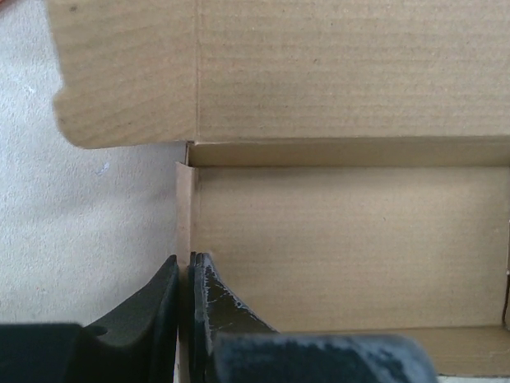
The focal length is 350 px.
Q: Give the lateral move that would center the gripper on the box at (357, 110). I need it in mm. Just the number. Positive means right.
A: 56
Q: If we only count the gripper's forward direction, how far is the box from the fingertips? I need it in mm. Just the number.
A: 17
